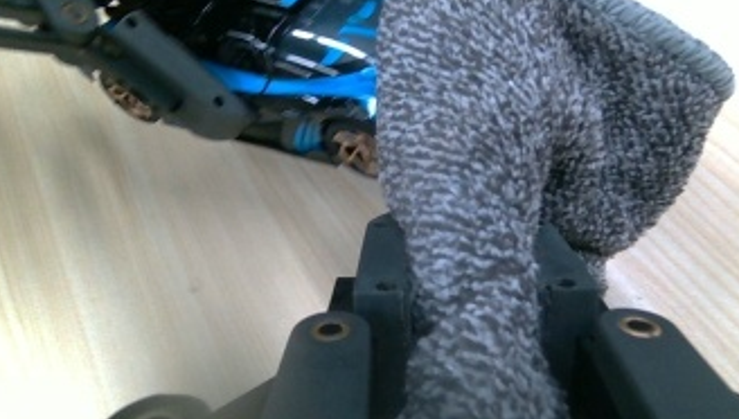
Please tell me the depth of the speckled grey cloth @ (x=521, y=179) as seen from the camera.
~8.7 centimetres

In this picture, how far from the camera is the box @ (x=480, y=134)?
not found

In three-dimensional space, how far apart are the point at (x=568, y=197) and the point at (x=386, y=118)?
~4.5 centimetres

The point at (x=710, y=154) and the point at (x=591, y=122): which one is nearer to the camera?
the point at (x=591, y=122)

